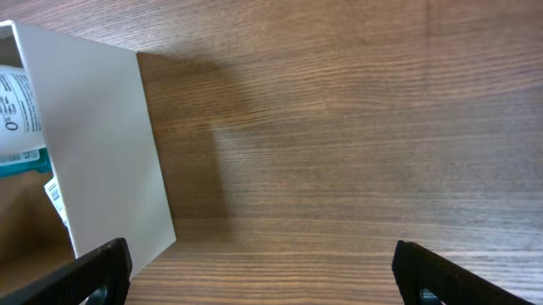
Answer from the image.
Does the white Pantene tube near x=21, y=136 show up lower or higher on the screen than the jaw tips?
higher

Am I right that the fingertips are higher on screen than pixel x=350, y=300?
yes

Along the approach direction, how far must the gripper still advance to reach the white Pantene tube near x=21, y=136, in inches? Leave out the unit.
3.2

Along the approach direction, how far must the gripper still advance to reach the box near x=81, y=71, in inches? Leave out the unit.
4.9

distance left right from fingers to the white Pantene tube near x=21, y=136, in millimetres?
150 to the left

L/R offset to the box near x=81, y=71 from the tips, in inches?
5.2 to the left

